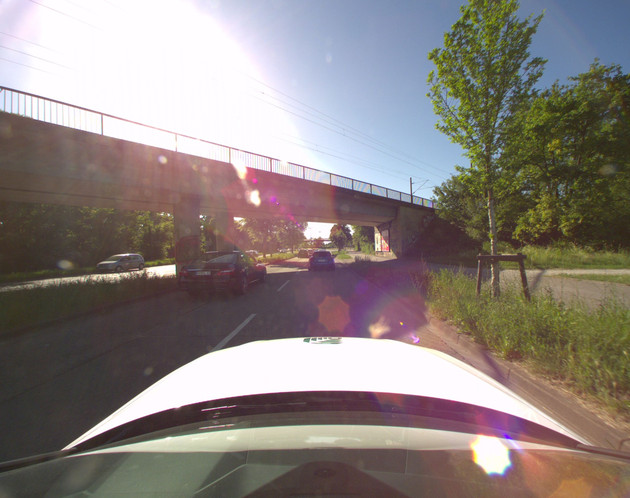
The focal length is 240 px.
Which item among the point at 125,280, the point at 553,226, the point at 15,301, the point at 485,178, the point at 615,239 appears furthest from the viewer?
the point at 553,226

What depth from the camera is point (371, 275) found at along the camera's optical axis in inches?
457

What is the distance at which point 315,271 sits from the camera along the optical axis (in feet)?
54.0

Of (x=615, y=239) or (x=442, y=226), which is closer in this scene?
(x=615, y=239)

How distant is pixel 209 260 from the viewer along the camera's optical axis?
21.9 ft

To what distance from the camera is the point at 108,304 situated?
6.10m

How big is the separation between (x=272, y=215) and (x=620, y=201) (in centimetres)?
2194

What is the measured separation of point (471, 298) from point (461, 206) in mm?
19327

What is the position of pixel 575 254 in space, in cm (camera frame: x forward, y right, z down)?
(1146, 1245, 34)

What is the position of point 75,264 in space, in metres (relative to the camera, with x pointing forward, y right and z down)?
(25.29, -26.13, 1.79)

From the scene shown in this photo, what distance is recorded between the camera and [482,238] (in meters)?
16.8

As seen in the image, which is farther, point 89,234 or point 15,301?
point 89,234

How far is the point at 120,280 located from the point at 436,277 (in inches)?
428

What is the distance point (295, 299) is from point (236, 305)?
65.7 inches

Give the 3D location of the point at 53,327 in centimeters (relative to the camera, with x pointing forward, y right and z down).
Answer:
(472, -533, 158)

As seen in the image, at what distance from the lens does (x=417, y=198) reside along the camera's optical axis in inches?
1044

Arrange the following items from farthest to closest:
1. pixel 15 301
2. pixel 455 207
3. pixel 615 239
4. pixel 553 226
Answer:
pixel 455 207 → pixel 553 226 → pixel 615 239 → pixel 15 301

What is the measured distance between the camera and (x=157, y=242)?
3918 cm

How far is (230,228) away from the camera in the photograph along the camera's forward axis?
18.7 meters

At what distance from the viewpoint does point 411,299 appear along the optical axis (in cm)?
600

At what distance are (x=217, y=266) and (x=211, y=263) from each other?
1.31 feet

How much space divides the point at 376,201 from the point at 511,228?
1025cm

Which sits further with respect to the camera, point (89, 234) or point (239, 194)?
point (89, 234)
